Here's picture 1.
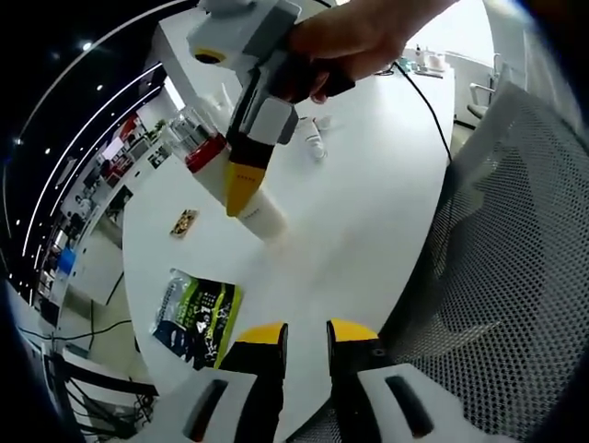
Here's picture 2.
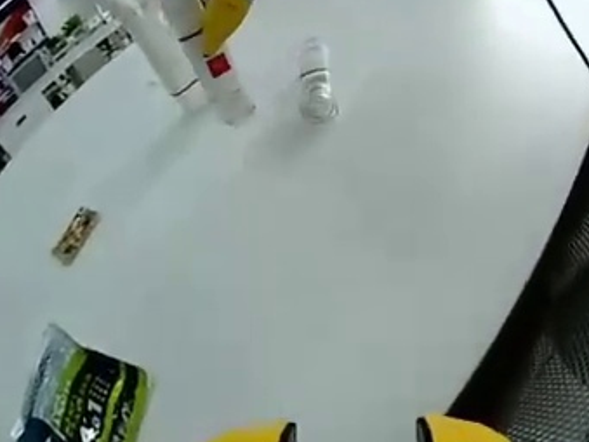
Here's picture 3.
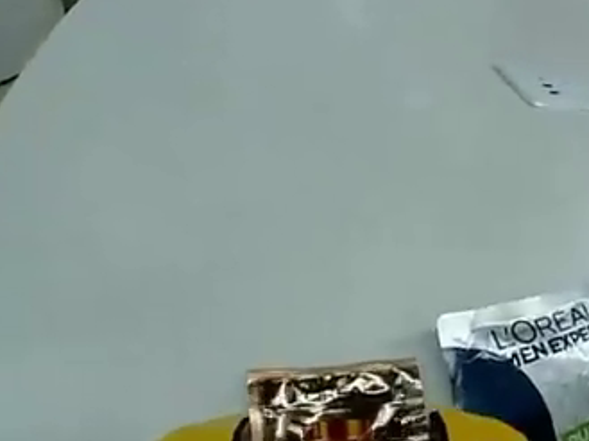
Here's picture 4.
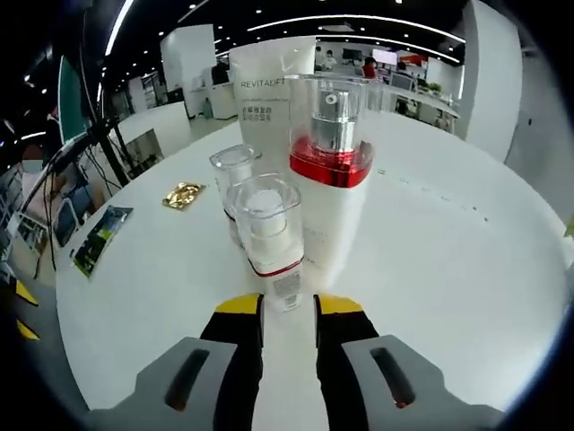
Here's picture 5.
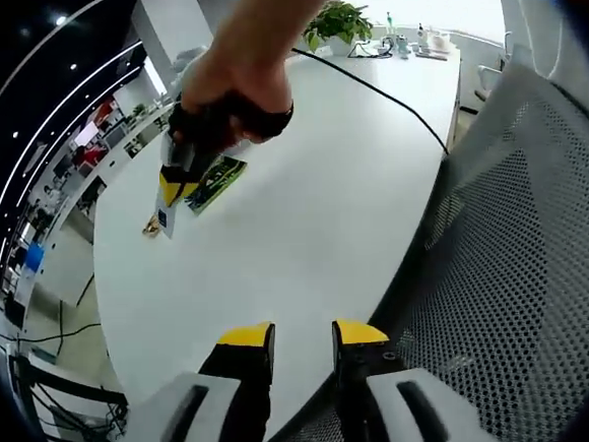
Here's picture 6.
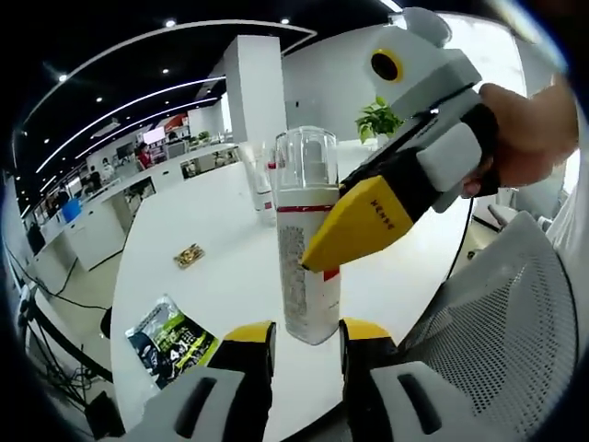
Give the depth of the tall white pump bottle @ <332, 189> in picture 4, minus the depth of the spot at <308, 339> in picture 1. -0.074 m
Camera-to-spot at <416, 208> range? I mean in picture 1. 0.200 m
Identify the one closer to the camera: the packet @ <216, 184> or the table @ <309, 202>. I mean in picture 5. the table
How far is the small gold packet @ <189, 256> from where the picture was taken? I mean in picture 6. 0.354 m
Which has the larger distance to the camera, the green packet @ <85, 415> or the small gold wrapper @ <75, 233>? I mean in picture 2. the small gold wrapper
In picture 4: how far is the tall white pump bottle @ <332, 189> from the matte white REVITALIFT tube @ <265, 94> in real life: 0.063 m
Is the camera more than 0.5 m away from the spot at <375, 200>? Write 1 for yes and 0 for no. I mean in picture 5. 0
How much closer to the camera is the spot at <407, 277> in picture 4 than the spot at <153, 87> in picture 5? 3.366 m
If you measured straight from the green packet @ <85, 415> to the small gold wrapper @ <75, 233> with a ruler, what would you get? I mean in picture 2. 0.210 m
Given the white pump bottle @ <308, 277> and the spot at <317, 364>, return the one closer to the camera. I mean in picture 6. the white pump bottle @ <308, 277>
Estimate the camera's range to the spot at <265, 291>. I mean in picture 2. 0.208 m
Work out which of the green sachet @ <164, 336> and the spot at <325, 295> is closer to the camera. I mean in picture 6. the spot at <325, 295>
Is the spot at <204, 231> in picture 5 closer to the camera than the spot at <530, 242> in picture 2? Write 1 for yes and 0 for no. 0
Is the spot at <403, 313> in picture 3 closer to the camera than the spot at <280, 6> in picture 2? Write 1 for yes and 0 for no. 1
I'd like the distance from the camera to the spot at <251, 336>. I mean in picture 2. 0.193 m
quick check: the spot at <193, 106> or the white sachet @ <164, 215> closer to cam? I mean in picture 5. the spot at <193, 106>
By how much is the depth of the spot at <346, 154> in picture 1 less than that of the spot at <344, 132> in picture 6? 2.355 m
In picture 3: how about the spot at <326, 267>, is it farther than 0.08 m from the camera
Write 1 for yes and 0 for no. 1
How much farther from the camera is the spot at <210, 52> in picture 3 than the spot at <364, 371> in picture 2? 0.122 m
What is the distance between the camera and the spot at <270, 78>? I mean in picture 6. 2.165 m
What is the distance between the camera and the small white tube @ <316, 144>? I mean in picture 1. 0.298 m
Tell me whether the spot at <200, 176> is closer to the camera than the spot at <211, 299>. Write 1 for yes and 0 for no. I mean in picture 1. 1
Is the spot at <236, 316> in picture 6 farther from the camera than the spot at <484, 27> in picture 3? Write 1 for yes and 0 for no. 0
